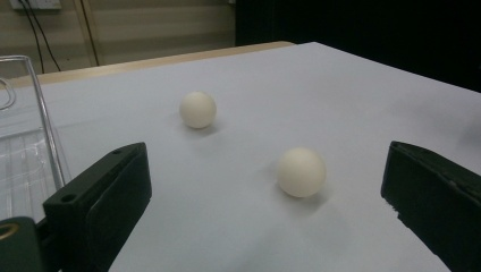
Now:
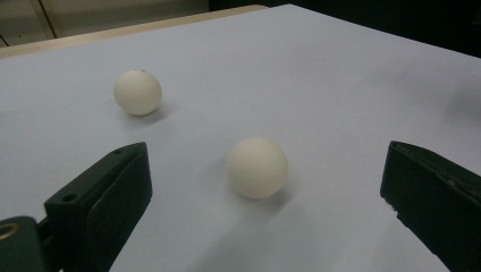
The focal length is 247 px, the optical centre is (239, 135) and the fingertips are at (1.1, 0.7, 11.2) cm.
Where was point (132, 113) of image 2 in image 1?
[191, 126]
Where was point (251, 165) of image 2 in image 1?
[299, 168]
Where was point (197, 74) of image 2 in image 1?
[240, 98]
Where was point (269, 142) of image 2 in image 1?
[311, 151]
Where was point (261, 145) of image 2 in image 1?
[305, 154]
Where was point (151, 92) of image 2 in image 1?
[209, 110]
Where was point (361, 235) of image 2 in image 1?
[387, 233]
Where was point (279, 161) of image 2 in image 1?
[319, 167]
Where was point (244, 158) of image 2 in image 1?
[293, 162]
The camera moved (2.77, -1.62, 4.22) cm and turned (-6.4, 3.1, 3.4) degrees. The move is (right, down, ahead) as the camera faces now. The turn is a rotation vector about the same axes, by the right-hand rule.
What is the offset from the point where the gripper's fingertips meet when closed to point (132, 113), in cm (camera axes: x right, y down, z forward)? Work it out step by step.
Same point in image 1: (191, 126)
Lens distortion: small
With the camera's turn undone = (191, 126) rotated by (6.4, -3.1, -3.4) degrees = (175, 101)
Disparity in x = 175 - 132 = 43 px
Pixels from centre = 175 - 239 = -64 px
Depth = (focal length * move right - pixels from centre * move ahead) / disparity = (247 * 2.77 - (-64) * 4.22) / 43 = (684.19 - (-270.08)) / 43 = 954.27 / 43 = 22.2 cm
Right of the camera = (x - centre x) * depth / focal length = (132 - 239) * 22.2 / 247 = -9.6 cm
Down from the camera = (y - centre y) * depth / focal length = (113 - 135) * 22.2 / 247 = -2.0 cm
From the fingertips = (right, down, depth) - fingertips = (-9.6, -2.0, 22.2) - (1.1, 0.7, 11.2) = (-10.7, -2.7, 11.0) cm
Between the fingers? no
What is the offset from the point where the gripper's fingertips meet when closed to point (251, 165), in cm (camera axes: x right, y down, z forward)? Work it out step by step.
Same point in image 1: (299, 168)
Lens distortion: small
With the camera's turn undone = (299, 168) rotated by (6.4, -3.1, -3.4) degrees = (286, 137)
Disparity in x = 286 - 251 = 35 px
Pixels from centre = 286 - 239 = 47 px
Depth = (focal length * move right - pixels from centre * move ahead) / disparity = (247 * 2.77 - 47 * 4.22) / 35 = (684.19 - 198.34) / 35 = 485.85 / 35 = 13.9 cm
Right of the camera = (x - centre x) * depth / focal length = (251 - 239) * 13.9 / 247 = 0.7 cm
Down from the camera = (y - centre y) * depth / focal length = (165 - 135) * 13.9 / 247 = 1.7 cm
From the fingertips = (right, down, depth) - fingertips = (0.7, 1.7, 13.9) - (1.1, 0.7, 11.2) = (-0.4, 1.0, 2.7) cm
Between the fingers? no
